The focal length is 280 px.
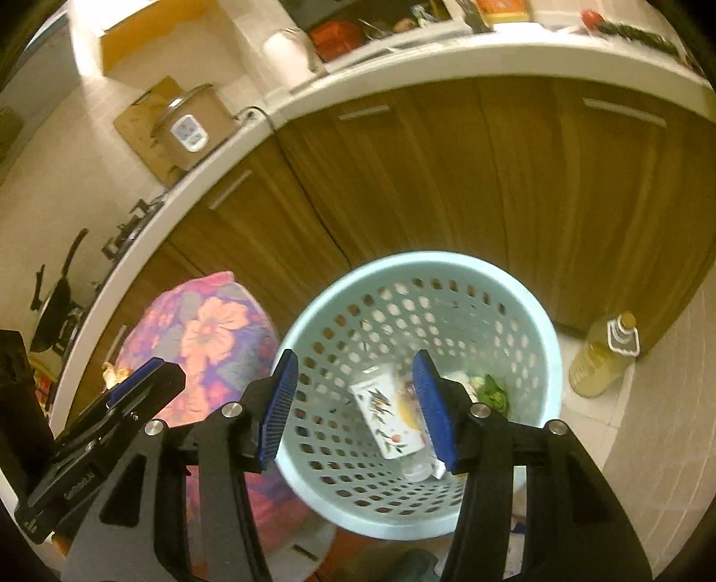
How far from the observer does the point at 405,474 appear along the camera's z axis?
318 millimetres

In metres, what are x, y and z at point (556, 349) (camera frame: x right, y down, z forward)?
(0.150, 0.045, 0.165)

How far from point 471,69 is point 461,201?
1.021 feet

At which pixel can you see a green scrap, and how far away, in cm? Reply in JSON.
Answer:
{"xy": [492, 392], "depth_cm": 29.2}

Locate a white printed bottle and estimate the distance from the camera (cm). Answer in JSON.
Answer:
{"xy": [389, 418], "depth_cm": 30.0}

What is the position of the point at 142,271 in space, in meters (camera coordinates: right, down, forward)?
(-0.503, -0.044, 0.498)

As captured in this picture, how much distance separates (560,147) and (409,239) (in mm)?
543

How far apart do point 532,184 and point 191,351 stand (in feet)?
1.948

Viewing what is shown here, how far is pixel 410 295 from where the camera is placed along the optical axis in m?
0.321

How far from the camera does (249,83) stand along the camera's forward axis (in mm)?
965

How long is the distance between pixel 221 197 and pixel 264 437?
666 millimetres

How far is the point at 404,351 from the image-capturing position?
15.61 inches

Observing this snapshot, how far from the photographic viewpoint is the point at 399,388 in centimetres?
30.8

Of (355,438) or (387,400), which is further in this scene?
(355,438)

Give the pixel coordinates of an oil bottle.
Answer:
(603, 358)

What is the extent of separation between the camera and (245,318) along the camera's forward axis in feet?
0.944

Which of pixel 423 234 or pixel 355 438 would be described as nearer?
pixel 355 438

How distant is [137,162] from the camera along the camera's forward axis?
762 mm

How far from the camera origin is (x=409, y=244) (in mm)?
838

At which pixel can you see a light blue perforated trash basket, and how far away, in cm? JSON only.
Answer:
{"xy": [548, 358], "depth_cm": 16.6}
